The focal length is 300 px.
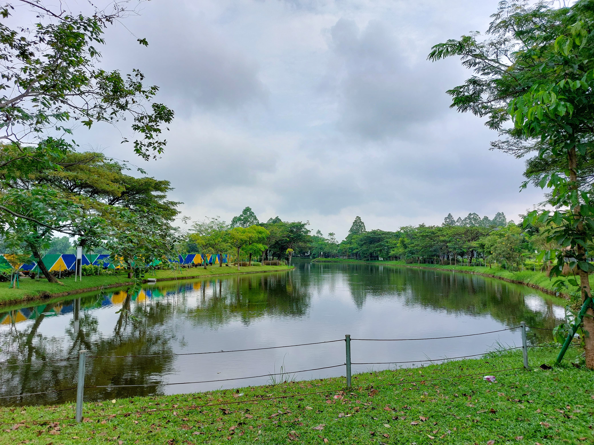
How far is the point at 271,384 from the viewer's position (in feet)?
21.1

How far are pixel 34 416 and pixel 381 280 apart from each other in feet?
101

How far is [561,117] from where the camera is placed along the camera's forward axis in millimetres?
4207

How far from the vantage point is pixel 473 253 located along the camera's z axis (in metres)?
51.8

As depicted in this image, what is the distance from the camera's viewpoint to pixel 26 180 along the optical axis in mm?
14062

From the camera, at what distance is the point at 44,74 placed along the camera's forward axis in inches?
165

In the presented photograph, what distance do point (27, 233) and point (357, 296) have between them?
65.2 ft

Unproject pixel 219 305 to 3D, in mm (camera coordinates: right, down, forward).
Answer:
(-4390, 4708, 17359)

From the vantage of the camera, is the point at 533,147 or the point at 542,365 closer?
the point at 542,365

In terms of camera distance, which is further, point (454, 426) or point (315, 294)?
point (315, 294)

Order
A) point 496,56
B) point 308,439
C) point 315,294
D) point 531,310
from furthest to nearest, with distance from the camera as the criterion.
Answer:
point 315,294 > point 531,310 > point 496,56 > point 308,439

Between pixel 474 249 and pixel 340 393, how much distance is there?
46.6 metres

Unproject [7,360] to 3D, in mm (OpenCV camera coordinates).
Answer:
(-8156, 3885, 8594)

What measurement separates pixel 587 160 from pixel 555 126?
557cm

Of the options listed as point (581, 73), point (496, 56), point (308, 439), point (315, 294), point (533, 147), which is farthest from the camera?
point (315, 294)

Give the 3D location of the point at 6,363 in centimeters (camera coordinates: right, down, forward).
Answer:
(-790, 385, 830)

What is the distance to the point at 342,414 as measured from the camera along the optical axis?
14.3ft

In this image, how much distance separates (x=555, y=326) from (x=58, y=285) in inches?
1039

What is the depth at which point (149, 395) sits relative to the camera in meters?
6.32

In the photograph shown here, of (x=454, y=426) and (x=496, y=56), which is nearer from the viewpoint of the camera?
(x=454, y=426)

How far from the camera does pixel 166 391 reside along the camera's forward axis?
22.0 ft

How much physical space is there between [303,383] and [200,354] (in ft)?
13.4

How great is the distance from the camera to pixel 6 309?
1502cm
